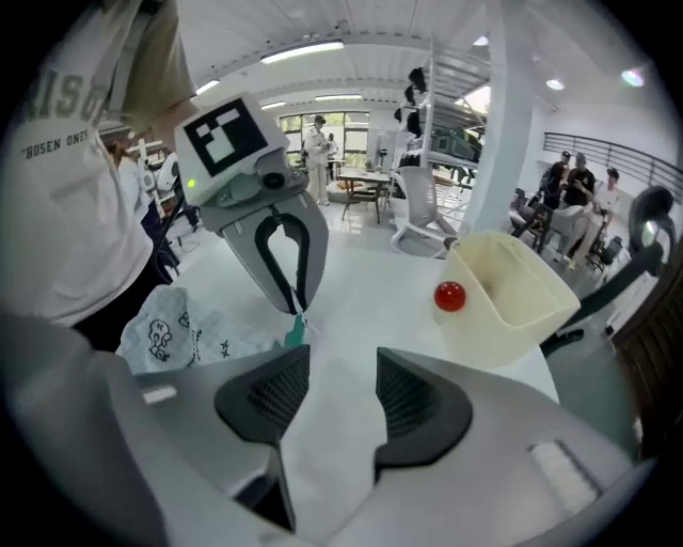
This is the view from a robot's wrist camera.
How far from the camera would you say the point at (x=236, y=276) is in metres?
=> 0.227
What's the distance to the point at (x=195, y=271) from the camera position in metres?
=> 0.228
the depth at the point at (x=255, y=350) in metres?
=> 0.128
